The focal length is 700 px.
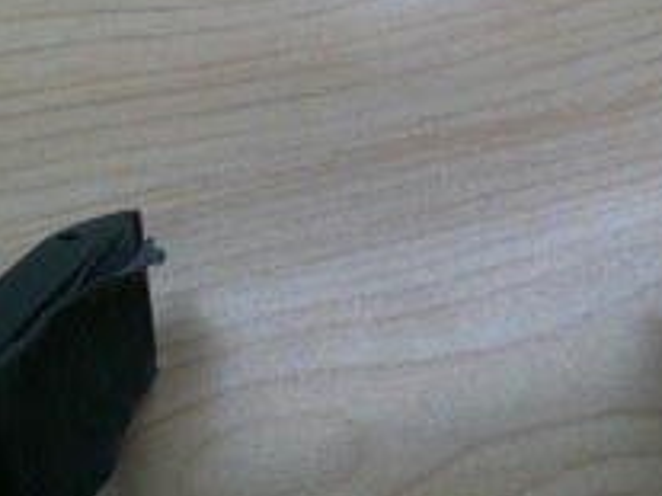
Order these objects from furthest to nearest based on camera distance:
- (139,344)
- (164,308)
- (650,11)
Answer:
(650,11), (164,308), (139,344)

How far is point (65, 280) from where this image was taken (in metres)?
0.07

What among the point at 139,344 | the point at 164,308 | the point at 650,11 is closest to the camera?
the point at 139,344

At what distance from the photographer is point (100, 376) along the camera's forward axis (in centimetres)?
7.8

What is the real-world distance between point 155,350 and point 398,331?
0.04 meters

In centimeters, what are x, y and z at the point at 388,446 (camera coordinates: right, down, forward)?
(0.8, 2.7, 9.6)

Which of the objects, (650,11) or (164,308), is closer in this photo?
(164,308)

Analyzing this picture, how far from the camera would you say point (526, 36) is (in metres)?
0.13

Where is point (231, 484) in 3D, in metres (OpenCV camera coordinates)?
(-0.013, 0.032, 0.095)

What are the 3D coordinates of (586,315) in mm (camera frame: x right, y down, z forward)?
(38, 10, 103)

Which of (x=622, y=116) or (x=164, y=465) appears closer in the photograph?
(x=164, y=465)

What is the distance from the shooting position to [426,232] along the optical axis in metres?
0.11

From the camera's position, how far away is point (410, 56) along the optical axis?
12.6 cm

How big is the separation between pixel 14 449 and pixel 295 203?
0.06 metres

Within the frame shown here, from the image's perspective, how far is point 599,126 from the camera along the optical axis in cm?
11.7

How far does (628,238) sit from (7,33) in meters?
0.12

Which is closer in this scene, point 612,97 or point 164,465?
point 164,465

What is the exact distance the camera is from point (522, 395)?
0.321ft

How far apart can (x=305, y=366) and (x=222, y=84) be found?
5.4 cm

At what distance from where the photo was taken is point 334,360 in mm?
102

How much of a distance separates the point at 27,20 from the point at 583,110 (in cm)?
10.5

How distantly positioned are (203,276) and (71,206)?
2.6cm

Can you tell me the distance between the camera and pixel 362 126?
4.70 inches
